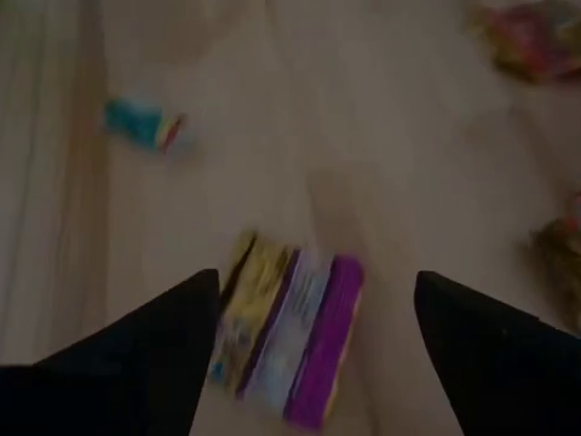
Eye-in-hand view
The distance from the camera to the flat yellow-and-purple packet seen at 289,333 comes out to 18.4 centimetres.
The distance from the camera to the surface at 219,137 comes out to 24.0 centimetres.
The z-distance from the camera to the surface at 470,405 is 8.2 centimetres.
The straight-line distance between the surface at 306,248 and the flat yellow-and-purple packet seen at 289,333 is 4.4 centimetres.
Ranking the surface at 70,316 and the surface at 291,135 by depth, the farther comes out as the surface at 291,135.
